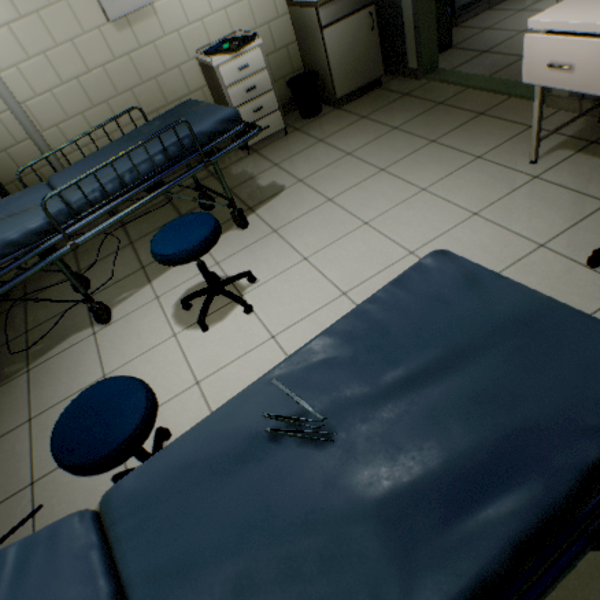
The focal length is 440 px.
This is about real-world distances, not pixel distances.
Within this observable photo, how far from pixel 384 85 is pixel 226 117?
8.28 ft

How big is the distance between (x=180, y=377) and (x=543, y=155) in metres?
2.81

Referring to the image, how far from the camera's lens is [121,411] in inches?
64.5

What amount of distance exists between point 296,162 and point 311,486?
11.8 feet

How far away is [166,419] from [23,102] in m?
3.32

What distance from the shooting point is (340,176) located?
371 centimetres

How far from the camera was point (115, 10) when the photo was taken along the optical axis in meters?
3.82

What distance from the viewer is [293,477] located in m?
0.98

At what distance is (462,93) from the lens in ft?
13.6

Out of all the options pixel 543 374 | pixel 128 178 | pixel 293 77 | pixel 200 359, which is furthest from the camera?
pixel 293 77

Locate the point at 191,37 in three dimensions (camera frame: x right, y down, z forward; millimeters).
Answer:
(-1015, -2423, 4334)

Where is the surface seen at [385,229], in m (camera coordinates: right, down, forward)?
(0.57, -0.46, 2.99)

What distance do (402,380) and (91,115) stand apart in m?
4.28

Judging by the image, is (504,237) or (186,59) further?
(186,59)

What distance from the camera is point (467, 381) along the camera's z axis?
3.40 feet

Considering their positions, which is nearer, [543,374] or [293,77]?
[543,374]

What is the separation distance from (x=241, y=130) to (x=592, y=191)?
2238mm

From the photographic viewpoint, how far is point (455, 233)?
2746 mm

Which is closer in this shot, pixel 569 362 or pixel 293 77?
pixel 569 362

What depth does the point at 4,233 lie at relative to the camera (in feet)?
8.30

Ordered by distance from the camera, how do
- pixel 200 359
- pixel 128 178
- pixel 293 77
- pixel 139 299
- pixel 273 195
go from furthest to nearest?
pixel 293 77 > pixel 273 195 > pixel 139 299 > pixel 128 178 > pixel 200 359

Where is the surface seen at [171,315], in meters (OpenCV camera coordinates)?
(-0.87, 0.12, 2.99)

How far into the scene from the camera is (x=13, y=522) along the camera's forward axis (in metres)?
2.11
